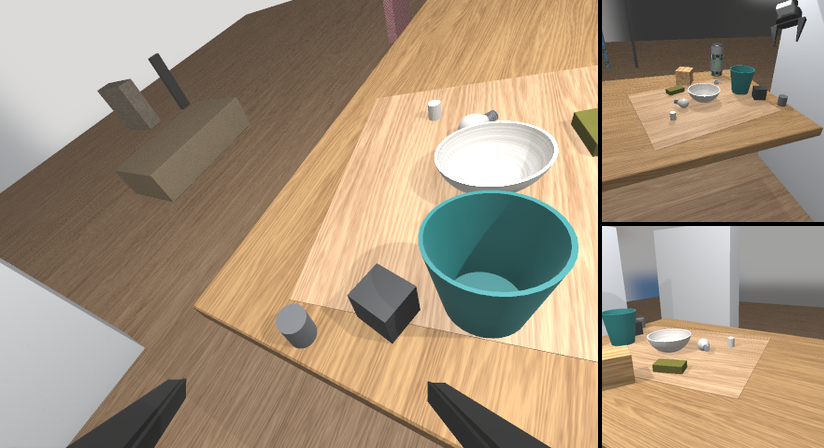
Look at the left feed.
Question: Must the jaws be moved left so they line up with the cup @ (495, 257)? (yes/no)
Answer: no

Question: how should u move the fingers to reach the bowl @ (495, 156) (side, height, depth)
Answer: right: 0.225 metres, up: 0.132 metres, forward: 0.254 metres

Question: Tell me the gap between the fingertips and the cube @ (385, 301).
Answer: 0.167 metres

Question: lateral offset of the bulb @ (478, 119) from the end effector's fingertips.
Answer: right: 0.217 metres

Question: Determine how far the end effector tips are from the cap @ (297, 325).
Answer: 0.180 metres

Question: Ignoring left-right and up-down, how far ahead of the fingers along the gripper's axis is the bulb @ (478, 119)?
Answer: 0.275 metres

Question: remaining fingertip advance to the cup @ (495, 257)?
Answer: 0.159 metres

